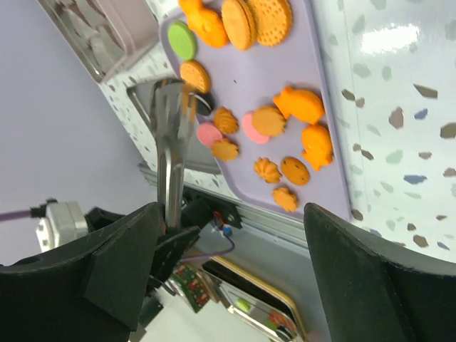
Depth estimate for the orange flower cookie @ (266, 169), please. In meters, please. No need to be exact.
0.39
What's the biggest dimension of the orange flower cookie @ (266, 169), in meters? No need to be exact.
0.04
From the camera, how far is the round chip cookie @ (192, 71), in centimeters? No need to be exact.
36
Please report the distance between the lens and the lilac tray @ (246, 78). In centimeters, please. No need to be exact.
32
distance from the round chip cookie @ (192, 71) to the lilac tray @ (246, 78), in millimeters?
80
